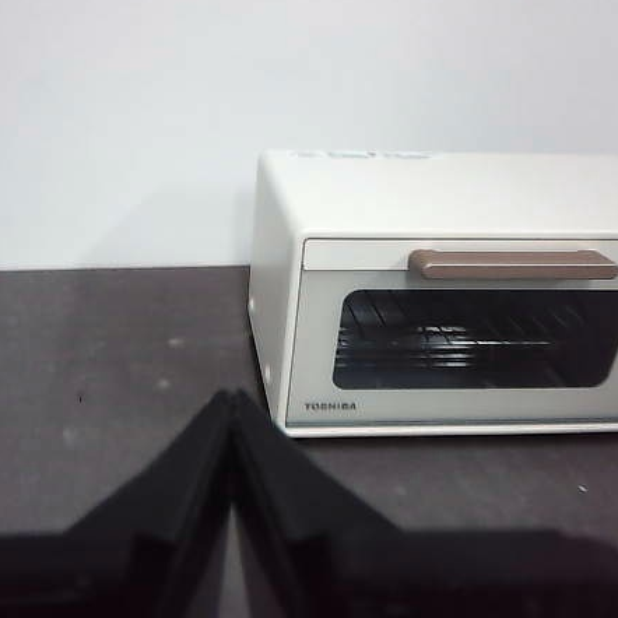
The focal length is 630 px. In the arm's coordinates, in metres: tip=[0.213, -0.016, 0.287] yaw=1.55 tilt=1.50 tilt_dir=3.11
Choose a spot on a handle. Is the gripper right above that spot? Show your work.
Handle: at (585, 264)
Where the gripper would land: below the picture
Error right in the picture ≈ 0.237 m
Error up in the picture ≈ 0.286 m
Picture right, in the arm's axes = (cos(yaw), sin(yaw)) = (cos(1.55), sin(1.55)) = (0.021, 1.000)
Picture up, in the arm's axes = (-sin(yaw), cos(yaw)) = (-1.000, 0.021)
Move = error right × picture right + error up × picture up = 0.237 × (0.021, 1.000) + 0.286 × (-1.000, 0.021) = (-0.281, 0.243) m
New position = tip + move = (0.213, -0.016) + (-0.281, 0.243) = (-0.068, 0.227) m
Length of the move = √((-0.281)² + 0.243²) = 0.371 m
Lined up (within 0.02 m)? 0.371 ≥ 0.02, so no
